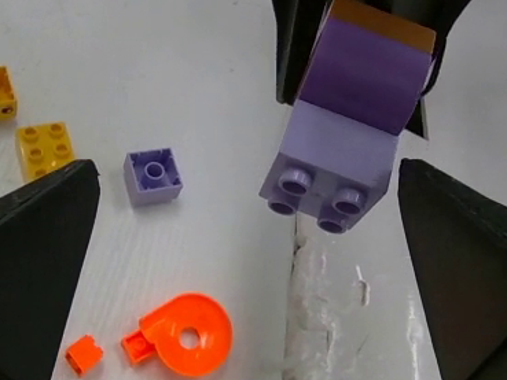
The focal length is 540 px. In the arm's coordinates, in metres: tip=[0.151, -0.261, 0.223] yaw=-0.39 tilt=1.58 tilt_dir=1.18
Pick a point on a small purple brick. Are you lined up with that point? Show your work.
Small purple brick: at (153, 179)
Where the gripper would land, going straight down: (130, 368)
Error right in the image: about -0.006 m, after correcting for the viewing angle (in raw pixels, the point is right of the landing spot)
Error up in the image: about 0.115 m
Image right, in the arm's axes = (cos(yaw), sin(yaw)) = (cos(-0.39), sin(-0.39)) = (0.925, -0.380)
Image up, in the arm's axes = (-sin(yaw), cos(yaw)) = (0.380, 0.925)
Move = error right * image right + error up * image up = -0.006 * (0.925, -0.380) + 0.115 * (0.380, 0.925) = (0.038, 0.109) m
New position = tip + move = (0.151, -0.261) + (0.038, 0.109) = (0.189, -0.152) m
Length of the move = sqrt(0.038^2 + 0.109^2) = 0.115 m
Lined up (within 0.02 m)? 0.115 >= 0.02, so no
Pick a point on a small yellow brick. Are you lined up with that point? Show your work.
Small yellow brick: at (46, 151)
Where the gripper would land, going straight down: (130, 368)
Error right in the image: about -0.077 m
Error up in the image: about 0.121 m
Image right, in the arm's axes = (cos(yaw), sin(yaw)) = (cos(-0.39), sin(-0.39)) = (0.925, -0.380)
Image up, in the arm's axes = (-sin(yaw), cos(yaw)) = (0.380, 0.925)
Move = error right * image right + error up * image up = -0.077 * (0.925, -0.380) + 0.121 * (0.380, 0.925) = (-0.025, 0.141) m
New position = tip + move = (0.151, -0.261) + (-0.025, 0.141) = (0.126, -0.120) m
Length of the move = sqrt((-0.025)^2 + 0.141^2) = 0.143 m
Lined up (within 0.02 m)? 0.143 >= 0.02, so no
